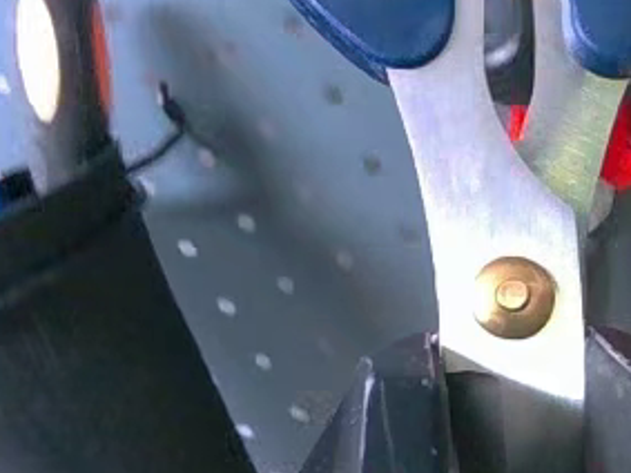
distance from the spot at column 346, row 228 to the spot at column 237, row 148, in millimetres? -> roughly 41 mm
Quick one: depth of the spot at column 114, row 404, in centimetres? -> roughly 22.1 cm
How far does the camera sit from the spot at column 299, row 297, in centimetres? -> roughly 29.3 cm
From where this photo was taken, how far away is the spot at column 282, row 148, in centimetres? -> roughly 27.0 cm
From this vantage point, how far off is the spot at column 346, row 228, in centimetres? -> roughly 27.6 cm
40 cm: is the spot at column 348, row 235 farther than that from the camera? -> no
